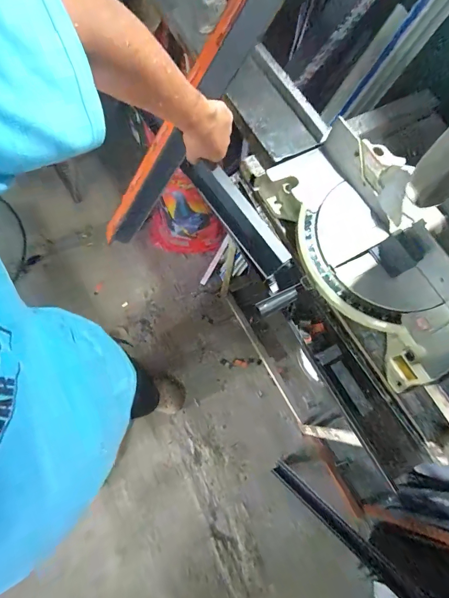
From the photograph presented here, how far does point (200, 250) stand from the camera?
143.2cm

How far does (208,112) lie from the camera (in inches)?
17.89

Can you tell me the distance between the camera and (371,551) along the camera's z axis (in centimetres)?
121.4

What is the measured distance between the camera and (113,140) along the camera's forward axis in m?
1.311

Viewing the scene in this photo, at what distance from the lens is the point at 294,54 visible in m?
0.837

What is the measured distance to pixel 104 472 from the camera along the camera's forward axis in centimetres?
47.8

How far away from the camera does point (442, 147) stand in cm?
32.9

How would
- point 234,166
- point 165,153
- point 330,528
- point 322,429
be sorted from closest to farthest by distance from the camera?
1. point 165,153
2. point 234,166
3. point 322,429
4. point 330,528

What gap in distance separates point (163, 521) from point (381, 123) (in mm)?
1407

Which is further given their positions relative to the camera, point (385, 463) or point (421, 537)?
point (421, 537)

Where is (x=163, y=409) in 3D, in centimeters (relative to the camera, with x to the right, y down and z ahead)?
(-23.8, 42.0, 135.4)

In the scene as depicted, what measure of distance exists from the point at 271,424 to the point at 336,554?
47.5cm

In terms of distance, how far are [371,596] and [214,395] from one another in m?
0.830

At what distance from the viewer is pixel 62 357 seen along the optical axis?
407 mm

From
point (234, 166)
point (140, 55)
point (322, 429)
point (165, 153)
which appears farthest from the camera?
point (322, 429)

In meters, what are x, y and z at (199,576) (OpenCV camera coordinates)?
(-0.088, 0.949, 1.235)

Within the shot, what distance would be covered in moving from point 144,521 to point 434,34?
164.9 cm

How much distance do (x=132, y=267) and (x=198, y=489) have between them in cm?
92.2

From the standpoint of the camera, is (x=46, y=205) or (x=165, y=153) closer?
(x=165, y=153)

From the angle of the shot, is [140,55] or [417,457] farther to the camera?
[417,457]

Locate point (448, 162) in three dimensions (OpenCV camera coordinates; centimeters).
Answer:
(22.6, -14.0, 33.8)

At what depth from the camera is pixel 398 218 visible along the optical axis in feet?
1.931

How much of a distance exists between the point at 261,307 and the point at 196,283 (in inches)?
35.85
